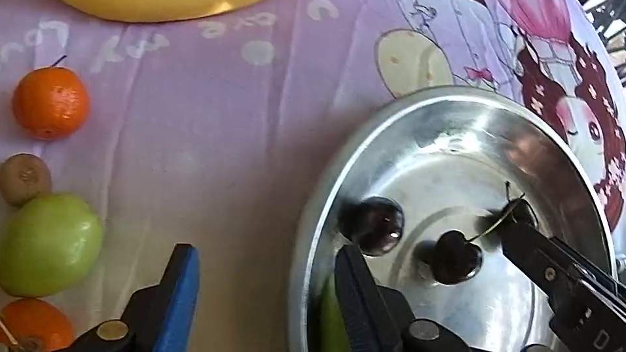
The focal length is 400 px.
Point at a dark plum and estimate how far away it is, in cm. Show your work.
Location: (374, 224)
Endpoints: (370, 197), (370, 256)
Span in pixels = 256 - 197 = 59 px
Physical span: about 2.8 cm
Depth = focal length * physical span / span in pixels = 400 * 2.8 / 59 = 19.0 cm
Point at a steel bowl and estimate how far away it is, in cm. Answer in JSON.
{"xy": [561, 155], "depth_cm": 21.1}
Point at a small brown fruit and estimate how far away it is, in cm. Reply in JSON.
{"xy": [24, 178], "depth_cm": 15.1}
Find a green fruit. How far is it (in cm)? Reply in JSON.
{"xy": [335, 341], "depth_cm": 15.0}
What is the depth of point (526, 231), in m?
0.156
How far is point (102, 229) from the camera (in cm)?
16.9
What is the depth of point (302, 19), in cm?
23.6
